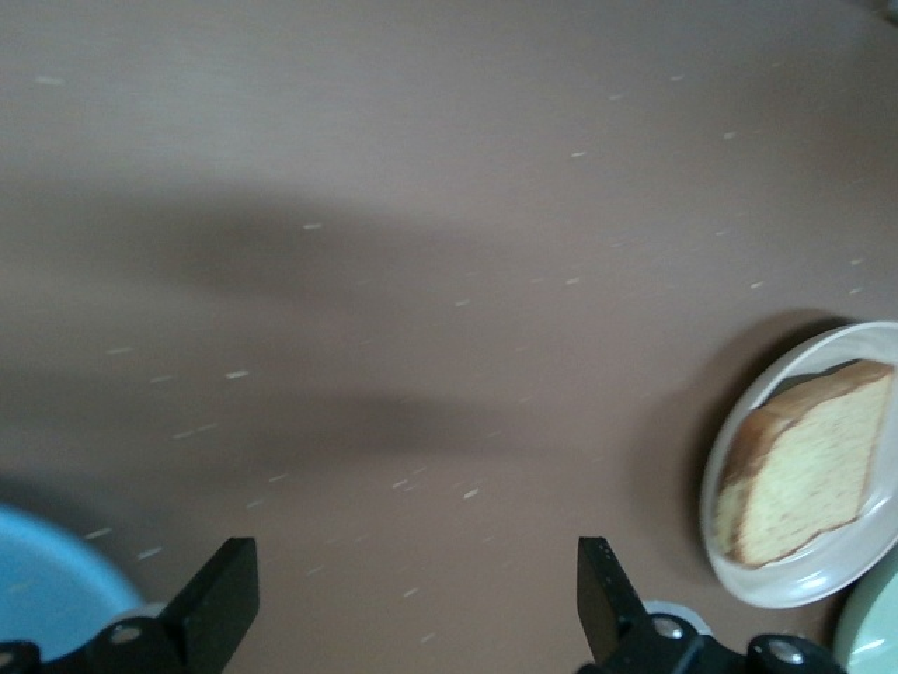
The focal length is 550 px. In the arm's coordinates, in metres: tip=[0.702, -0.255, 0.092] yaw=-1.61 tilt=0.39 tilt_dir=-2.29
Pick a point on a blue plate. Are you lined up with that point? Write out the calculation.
Blue plate: pixel (63, 593)
Going straight down, the gripper lands at: (365, 411)
Gap right in the image ~ -0.131 m
Gap up in the image ~ -0.054 m
Image right, in the arm's axes = (cos(yaw), sin(yaw)) = (cos(-1.61), sin(-1.61)) = (-0.039, -0.999)
Image up, in the arm's axes = (-sin(yaw), cos(yaw)) = (0.999, -0.039)
Move = gap right * image right + gap up * image up = -0.131 * (-0.039, -0.999) + (-0.054) * (0.999, -0.039) = (-0.049, 0.133) m
Target = tip + move = (0.702, -0.255) + (-0.049, 0.133) = (0.653, -0.122) m
Length of the move = sqrt((-0.049)**2 + 0.133**2) = 0.142 m
Lined up (within 0.02 m)? 0.142 >= 0.02, so no
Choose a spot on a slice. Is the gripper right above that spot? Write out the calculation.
Slice: pixel (800, 462)
Going straight down, the gripper lands at: (365, 411)
Gap right in the image ~ 0.233 m
Gap up in the image ~ -0.053 m
Image right, in the arm's axes = (cos(yaw), sin(yaw)) = (cos(-1.61), sin(-1.61)) = (-0.039, -0.999)
Image up, in the arm's axes = (-sin(yaw), cos(yaw)) = (0.999, -0.039)
Move = gap right * image right + gap up * image up = 0.233 * (-0.039, -0.999) + (-0.053) * (0.999, -0.039) = (-0.062, -0.231) m
Target = tip + move = (0.702, -0.255) + (-0.062, -0.231) = (0.640, -0.486) m
Length of the move = sqrt((-0.062)**2 + (-0.231)**2) = 0.239 m
Lined up (within 0.02 m)? 0.239 >= 0.02, so no
